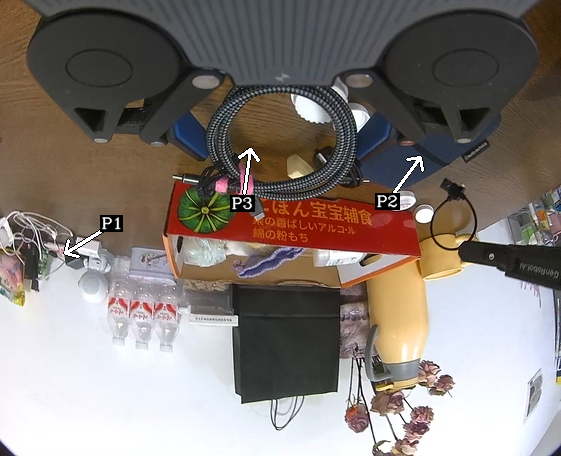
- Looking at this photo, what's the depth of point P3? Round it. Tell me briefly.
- That's 23 centimeters.
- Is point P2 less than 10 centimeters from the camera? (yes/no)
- no
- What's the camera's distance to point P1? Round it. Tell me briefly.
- Around 50 centimeters.
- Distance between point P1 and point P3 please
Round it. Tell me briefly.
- I'd say 61 centimeters.
